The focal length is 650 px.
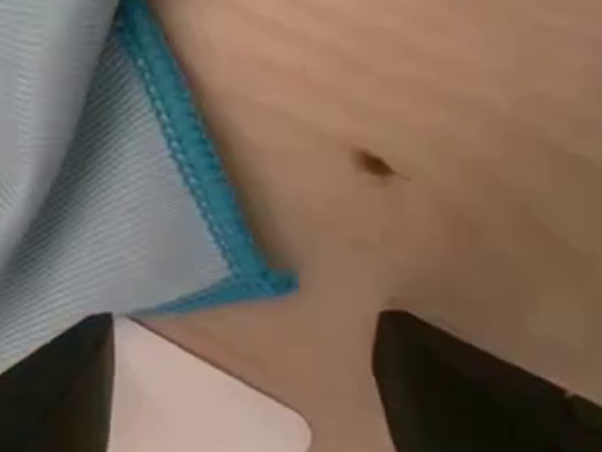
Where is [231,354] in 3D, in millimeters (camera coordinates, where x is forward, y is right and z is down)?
(123, -14, 24)

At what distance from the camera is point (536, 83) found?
96mm

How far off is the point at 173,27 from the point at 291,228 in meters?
0.039

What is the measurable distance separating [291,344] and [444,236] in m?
0.034

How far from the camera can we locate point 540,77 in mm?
96

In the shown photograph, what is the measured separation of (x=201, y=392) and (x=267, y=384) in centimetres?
1.5

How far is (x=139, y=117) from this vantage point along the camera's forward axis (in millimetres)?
113

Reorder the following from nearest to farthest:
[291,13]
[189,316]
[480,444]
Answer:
[480,444], [291,13], [189,316]

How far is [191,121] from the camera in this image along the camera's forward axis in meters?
0.109

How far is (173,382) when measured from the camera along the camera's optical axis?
0.423ft

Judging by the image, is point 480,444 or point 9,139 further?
point 9,139

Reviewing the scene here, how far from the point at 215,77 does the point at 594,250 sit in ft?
0.204

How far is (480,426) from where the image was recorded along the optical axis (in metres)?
0.080

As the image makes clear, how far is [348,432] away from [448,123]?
0.058 m

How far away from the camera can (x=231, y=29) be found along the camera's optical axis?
10.4 centimetres

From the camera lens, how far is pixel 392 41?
0.099m

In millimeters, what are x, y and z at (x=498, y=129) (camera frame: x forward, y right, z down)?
(99, 27, -14)

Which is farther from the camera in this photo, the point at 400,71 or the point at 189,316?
the point at 189,316

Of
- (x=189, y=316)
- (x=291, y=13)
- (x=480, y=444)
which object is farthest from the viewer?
(x=189, y=316)

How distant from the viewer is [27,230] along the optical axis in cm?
12.6

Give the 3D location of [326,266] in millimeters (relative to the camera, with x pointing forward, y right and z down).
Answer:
(112, 4, 7)

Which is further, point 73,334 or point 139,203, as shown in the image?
point 139,203

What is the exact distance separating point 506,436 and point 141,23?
8.1 centimetres
